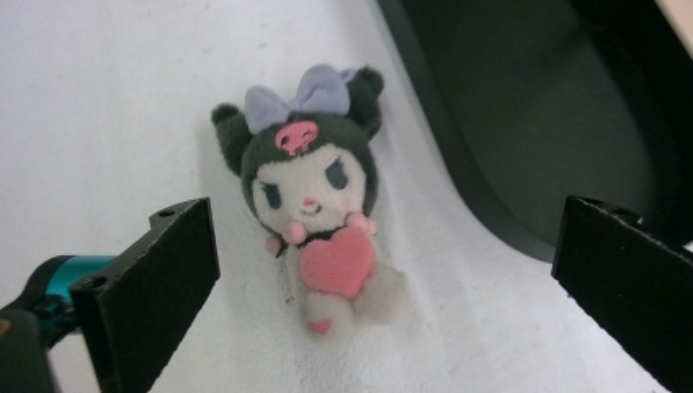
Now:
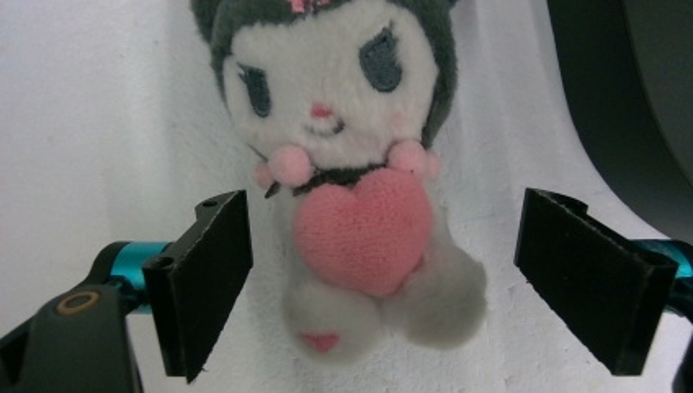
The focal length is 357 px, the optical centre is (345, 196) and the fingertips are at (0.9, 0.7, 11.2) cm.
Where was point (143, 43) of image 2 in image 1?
[182, 174]
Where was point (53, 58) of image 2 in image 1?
[121, 188]
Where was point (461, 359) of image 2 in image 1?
[417, 361]
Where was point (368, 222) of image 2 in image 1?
[339, 254]
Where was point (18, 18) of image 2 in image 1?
[100, 167]
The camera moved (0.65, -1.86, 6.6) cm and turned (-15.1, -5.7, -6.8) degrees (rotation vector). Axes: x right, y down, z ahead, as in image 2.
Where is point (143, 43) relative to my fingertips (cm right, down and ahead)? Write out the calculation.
Match in image 1: (182, 174)
Lens distortion: small
Without the rotation = (182, 174) rotated by (15.1, 5.7, 6.8) degrees = (225, 61)
Disparity in x = 225 − 143 = 82 px
Pixels from centre = 225 − 345 = -120 px
Depth = (focal length × move right − pixels from centre × move ahead) / disparity = (357 × 0.65 − (-120) × 6.6) / 82 = (232.05 − (-792)) / 82 = 1024.05 / 82 = 12.5 cm
Right of the camera = (x − centre x) × depth / focal length = (143 − 345) × 12.5 / 357 = -7.1 cm
Down from the camera = (y − centre y) × depth / focal length = (43 − 196) × 12.5 / 357 = -5.4 cm
Offset = (right, down, depth) − fingertips = (-7.1, -5.4, 12.5) − (0.9, 0.7, 11.2) = (-8.0, -6.1, 1.3) cm
Would closing now pinch that exact spot? no
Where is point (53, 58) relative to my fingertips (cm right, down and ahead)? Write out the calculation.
Match in image 1: (121, 188)
Lens distortion: small
Without the rotation = (121, 188) rotated by (15.1, 5.7, 6.8) degrees = (166, 70)
Disparity in x = 166 − 53 = 113 px
Pixels from centre = 166 − 345 = -179 px
Depth = (focal length × move right − pixels from centre × move ahead) / disparity = (357 × 0.65 − (-179) × 6.6) / 113 = (232.05 − (-1181.4)) / 113 = 1413.45 / 113 = 12.5 cm
Right of the camera ≈ -10.4 cm
Down from the camera ≈ -4.9 cm
Offset = (right, down, depth) − fingertips = (-10.4, -4.9, 12.5) − (0.9, 0.7, 11.2) = (-11.3, -5.6, 1.3) cm
Would closing now pinch that exact spot? no
